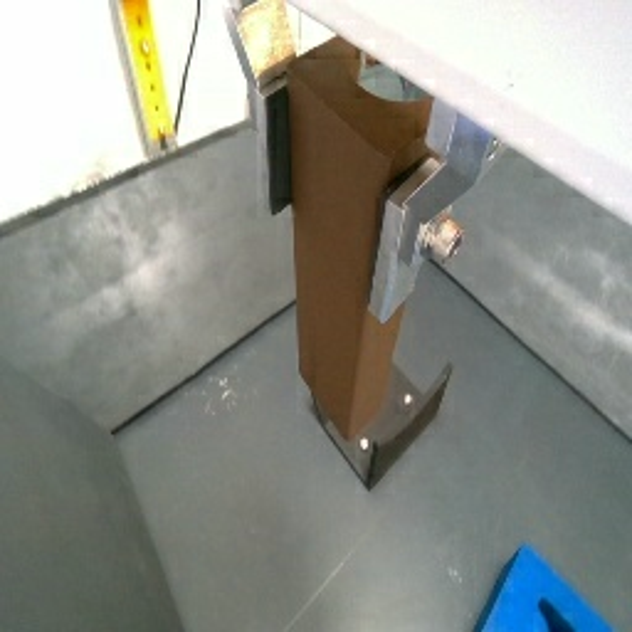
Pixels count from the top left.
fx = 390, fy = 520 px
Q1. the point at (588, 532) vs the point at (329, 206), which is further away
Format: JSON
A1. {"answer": "point at (588, 532)"}

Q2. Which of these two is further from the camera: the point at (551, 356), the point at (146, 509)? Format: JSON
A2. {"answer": "point at (551, 356)"}

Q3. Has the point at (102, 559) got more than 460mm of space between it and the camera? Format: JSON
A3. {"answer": false}

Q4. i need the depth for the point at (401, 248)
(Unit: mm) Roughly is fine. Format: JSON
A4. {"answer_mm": 115}

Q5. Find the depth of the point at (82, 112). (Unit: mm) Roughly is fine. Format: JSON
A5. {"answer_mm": 486}

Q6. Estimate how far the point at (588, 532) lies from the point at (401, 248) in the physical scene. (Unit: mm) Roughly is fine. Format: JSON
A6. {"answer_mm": 438}

